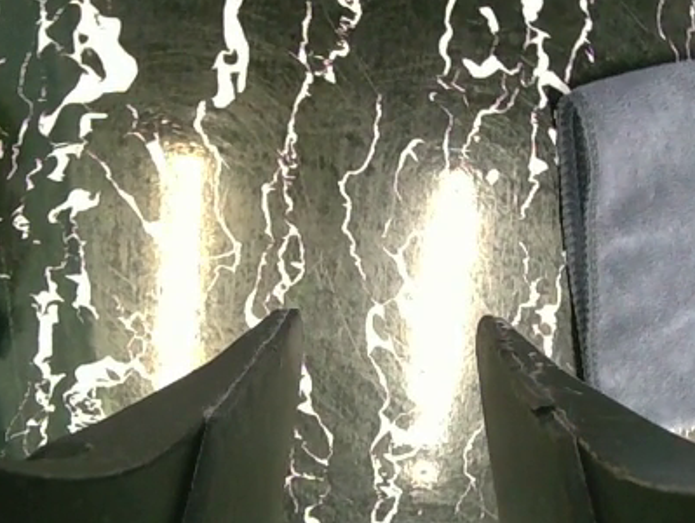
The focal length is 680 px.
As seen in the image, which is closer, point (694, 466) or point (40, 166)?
point (694, 466)

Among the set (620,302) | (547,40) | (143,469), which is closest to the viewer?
(143,469)

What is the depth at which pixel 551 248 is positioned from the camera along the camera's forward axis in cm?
30.8

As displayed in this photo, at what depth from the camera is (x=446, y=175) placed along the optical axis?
0.300 m

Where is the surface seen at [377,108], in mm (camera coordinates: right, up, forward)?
(13, 66, 293)

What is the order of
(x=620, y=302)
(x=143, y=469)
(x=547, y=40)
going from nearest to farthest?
(x=143, y=469) → (x=547, y=40) → (x=620, y=302)

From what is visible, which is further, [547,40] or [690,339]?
[690,339]

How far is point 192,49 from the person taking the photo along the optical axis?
28.7 centimetres

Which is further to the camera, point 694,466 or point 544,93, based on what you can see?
point 544,93

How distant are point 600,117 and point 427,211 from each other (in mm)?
88

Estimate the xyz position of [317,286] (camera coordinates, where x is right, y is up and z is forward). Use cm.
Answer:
(-1.3, -1.1, 30.9)

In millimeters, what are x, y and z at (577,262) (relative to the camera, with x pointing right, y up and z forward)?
(107, 0, 309)

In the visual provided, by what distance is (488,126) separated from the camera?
0.970 ft

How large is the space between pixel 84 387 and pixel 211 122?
0.133 m

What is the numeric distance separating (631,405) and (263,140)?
212 mm

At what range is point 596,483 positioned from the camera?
2.52 inches

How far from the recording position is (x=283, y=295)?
1.016 feet

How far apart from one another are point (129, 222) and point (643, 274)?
23.4 centimetres

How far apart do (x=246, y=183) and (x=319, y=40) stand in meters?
0.069

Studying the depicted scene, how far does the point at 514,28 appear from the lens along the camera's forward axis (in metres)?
0.287

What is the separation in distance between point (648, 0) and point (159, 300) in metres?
0.254

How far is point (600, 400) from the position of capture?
93 mm

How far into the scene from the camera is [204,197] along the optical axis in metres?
0.300
